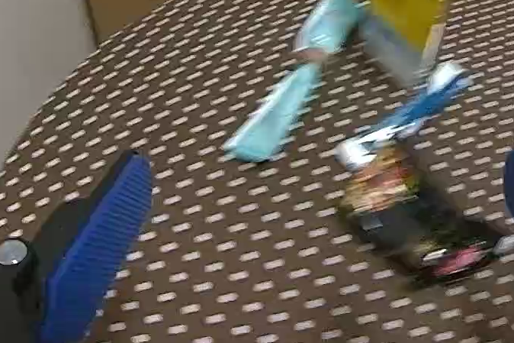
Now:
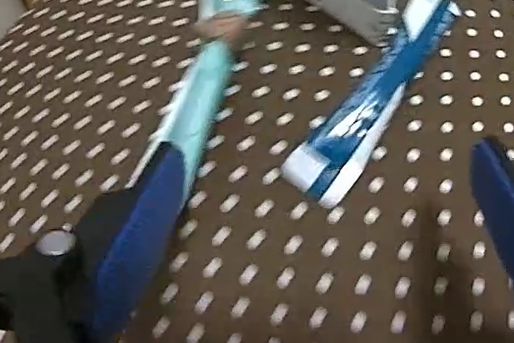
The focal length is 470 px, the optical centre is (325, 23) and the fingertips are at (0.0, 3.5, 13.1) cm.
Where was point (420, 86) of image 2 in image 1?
[433, 122]
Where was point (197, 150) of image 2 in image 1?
[286, 126]
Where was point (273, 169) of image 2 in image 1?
[328, 150]
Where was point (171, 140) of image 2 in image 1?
[269, 116]
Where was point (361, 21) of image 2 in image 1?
[403, 74]
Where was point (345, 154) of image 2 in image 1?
[377, 150]
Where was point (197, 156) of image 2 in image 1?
[286, 130]
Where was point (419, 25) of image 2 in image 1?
[440, 86]
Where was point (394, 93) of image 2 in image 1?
[416, 121]
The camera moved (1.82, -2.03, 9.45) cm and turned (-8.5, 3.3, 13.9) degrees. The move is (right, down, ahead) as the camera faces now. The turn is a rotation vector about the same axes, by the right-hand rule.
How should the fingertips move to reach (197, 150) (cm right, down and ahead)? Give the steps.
In image 1: (286, 126)
Lens distortion: small
Corrected for the turn = (286, 126) rotated by (8.5, -3.3, -13.9) degrees = (277, 65)
Parallax in y = 65 - 150 = -85 px
Pixels from centre = 65 - 23 = 42 px
Depth = (focal length × move down - pixels from centre × move ahead) / parallax = (470 × (-2.03) - 42 × 9.45) / (-85) = (-954.1 - 396.9) / (-85) = -1351 / (-85) = 15.9 cm
Right of the camera ≈ -4.6 cm
Down from the camera ≈ 4.5 cm
From the fingertips = (right, down, depth) - fingertips = (-4.6, 4.5, 15.9) - (0.0, 3.5, 13.1) = (-4.6, 1.0, 2.8) cm
Would the fingertips close on that exact spot? no
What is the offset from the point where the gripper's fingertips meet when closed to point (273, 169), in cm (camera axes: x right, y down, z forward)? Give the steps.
In image 1: (328, 150)
Lens distortion: small
Corrected for the turn = (328, 150) rotated by (8.5, -3.3, -13.9) degrees = (323, 77)
Parallax in y = 77 - 169 = -92 px
Pixels from centre = 77 - 23 = 54 px
Depth = (focal length × move down - pixels from centre × move ahead) / parallax = (470 × (-2.03) - 54 × 9.45) / (-92) = (-954.1 - 510.3) / (-92) = -1464.4 / (-92) = 15.9 cm
Right of the camera ≈ -1.8 cm
Down from the camera ≈ 5.1 cm
From the fingertips = (right, down, depth) - fingertips = (-1.8, 5.1, 15.9) - (0.0, 3.5, 13.1) = (-1.8, 1.6, 2.8) cm
Would the fingertips close on that exact spot? no
